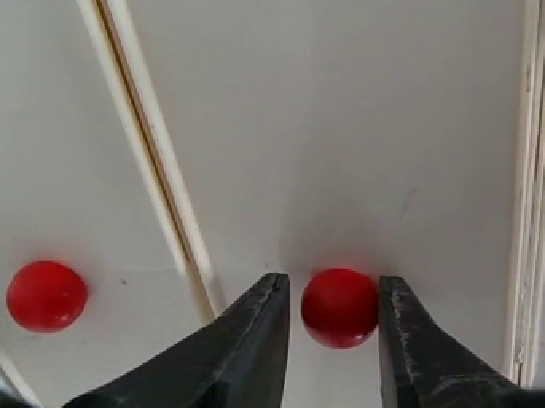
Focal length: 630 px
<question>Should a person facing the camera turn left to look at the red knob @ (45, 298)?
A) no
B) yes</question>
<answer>A</answer>
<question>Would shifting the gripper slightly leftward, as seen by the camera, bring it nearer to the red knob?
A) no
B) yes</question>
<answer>B</answer>
